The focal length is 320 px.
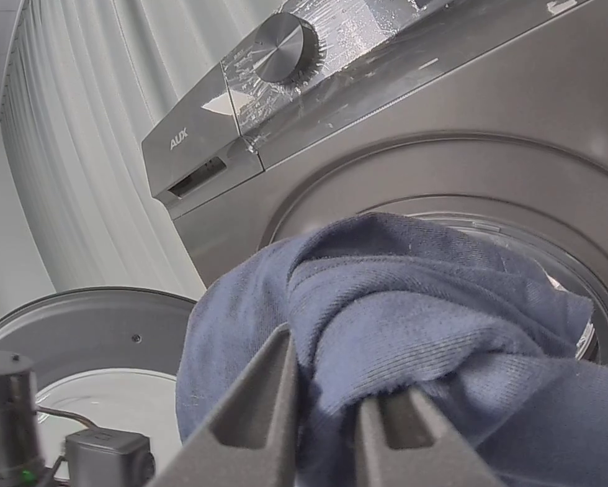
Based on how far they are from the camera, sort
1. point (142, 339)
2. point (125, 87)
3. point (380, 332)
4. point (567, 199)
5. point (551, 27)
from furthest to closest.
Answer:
1. point (125, 87)
2. point (142, 339)
3. point (567, 199)
4. point (551, 27)
5. point (380, 332)

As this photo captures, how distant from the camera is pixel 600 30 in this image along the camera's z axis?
4.60 inches

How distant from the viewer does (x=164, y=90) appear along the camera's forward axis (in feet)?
3.477

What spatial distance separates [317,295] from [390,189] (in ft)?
0.635

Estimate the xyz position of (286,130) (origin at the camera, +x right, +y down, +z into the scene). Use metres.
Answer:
(-0.016, -0.097, 0.268)

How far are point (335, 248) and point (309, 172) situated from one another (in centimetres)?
18.9

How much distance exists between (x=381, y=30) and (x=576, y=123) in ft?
0.476

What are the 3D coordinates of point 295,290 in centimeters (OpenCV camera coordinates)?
(-0.2, 1.3, 8.8)

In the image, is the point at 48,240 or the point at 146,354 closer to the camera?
the point at 146,354

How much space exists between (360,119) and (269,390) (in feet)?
0.678

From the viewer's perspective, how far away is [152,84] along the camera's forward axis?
1068 millimetres

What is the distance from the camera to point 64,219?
2.176 meters

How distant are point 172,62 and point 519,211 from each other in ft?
3.798

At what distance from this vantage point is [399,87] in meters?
0.201

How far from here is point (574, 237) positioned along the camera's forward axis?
0.193m

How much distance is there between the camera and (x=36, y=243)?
3000 millimetres

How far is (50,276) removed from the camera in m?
3.003

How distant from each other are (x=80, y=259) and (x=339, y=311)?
2757mm

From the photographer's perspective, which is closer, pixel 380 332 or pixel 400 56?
pixel 380 332

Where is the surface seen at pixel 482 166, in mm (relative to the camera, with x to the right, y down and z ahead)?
(127, -49, 204)

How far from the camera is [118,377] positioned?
32.4cm

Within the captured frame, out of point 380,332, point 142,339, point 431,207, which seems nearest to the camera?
point 380,332

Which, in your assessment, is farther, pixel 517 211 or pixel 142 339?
pixel 142 339
